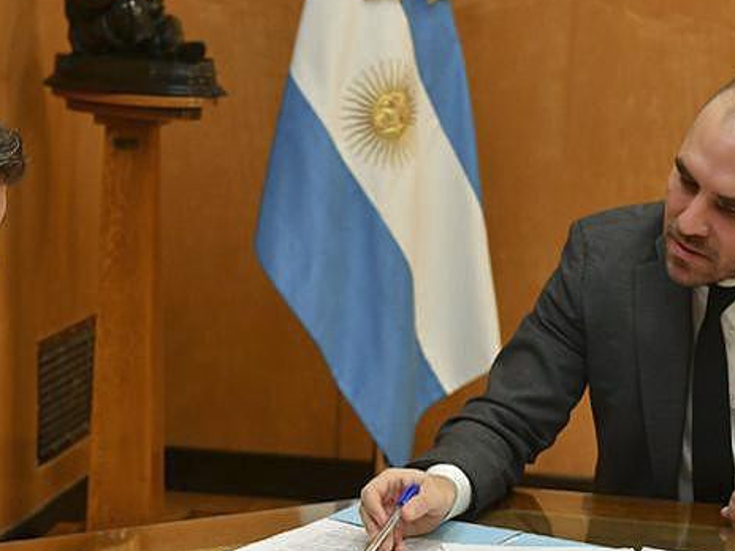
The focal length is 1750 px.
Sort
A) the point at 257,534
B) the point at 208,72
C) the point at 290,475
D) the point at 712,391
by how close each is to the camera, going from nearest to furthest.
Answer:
the point at 257,534 < the point at 712,391 < the point at 208,72 < the point at 290,475

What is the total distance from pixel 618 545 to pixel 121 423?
2.20 metres

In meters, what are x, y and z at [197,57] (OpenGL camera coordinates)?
(-0.39, 0.50, -4.08)

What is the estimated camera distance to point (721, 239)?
2568 millimetres

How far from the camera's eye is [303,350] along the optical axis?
4.99m

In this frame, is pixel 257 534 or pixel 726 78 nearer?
pixel 257 534

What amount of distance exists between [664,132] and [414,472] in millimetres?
2625

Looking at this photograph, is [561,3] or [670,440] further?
[561,3]

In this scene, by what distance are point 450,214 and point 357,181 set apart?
0.97 ft

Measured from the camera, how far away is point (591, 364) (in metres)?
2.74

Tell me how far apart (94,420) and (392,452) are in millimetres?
748

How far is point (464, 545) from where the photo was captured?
221 centimetres

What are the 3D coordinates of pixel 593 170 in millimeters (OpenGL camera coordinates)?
(613, 286, -4783)

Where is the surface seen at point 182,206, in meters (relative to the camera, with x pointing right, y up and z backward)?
(-0.52, 0.19, -4.97)

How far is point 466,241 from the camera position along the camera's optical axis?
450 cm

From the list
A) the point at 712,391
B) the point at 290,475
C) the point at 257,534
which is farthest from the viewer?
the point at 290,475

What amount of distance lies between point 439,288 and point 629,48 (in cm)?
85

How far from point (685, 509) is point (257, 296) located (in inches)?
105

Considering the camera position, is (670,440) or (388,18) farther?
(388,18)

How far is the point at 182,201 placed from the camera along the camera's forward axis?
4.96 metres

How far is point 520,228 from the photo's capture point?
4841 millimetres

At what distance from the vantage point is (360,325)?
440cm

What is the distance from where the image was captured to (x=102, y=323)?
13.8ft
